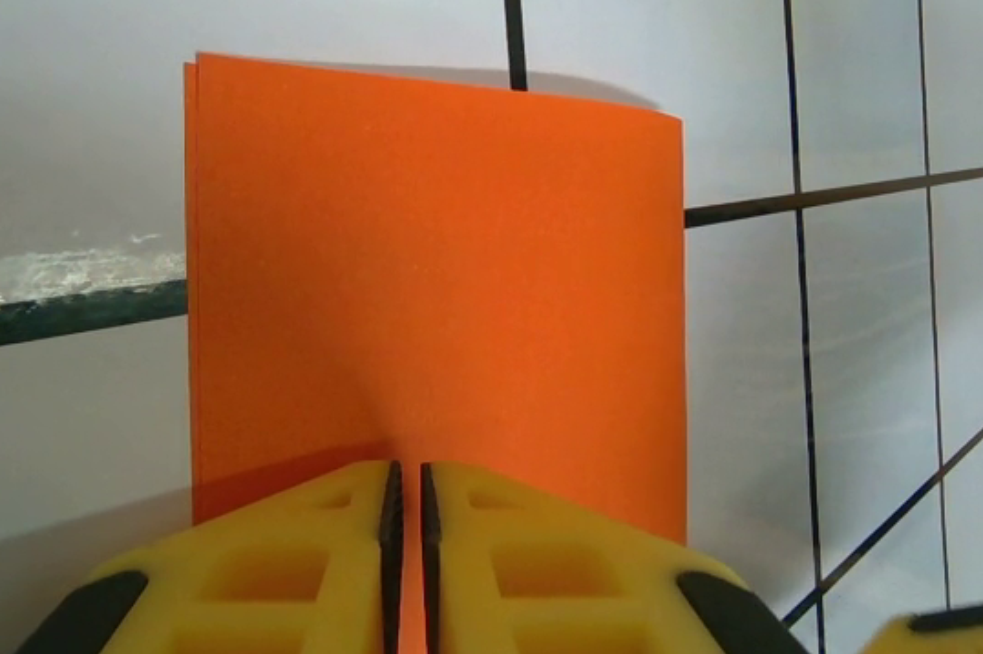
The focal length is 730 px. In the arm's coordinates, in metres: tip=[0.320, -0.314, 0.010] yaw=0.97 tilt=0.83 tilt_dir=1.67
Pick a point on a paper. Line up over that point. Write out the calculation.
Paper: at (433, 282)
Going straight down, the gripper lands at: (389, 485)
Gap right in the image ≈ 0.007 m
Gap up in the image ≈ 0.027 m
Image right, in the arm's axes = (cos(yaw), sin(yaw)) = (cos(0.97), sin(0.97)) = (0.565, 0.825)
Image up, in the arm's axes = (-sin(yaw), cos(yaw)) = (-0.825, 0.565)
Move = gap right × image right + gap up × image up = 0.007 × (0.565, 0.825) + 0.027 × (-0.825, 0.565) = (-0.018, 0.021) m
New position = tip + move = (0.320, -0.314) + (-0.018, 0.021) = (0.302, -0.293) m
Length of the move = √((-0.018)² + 0.021²) = 0.028 m
Lined up already (within 0.02 m)? 0.028 ≥ 0.02, so no
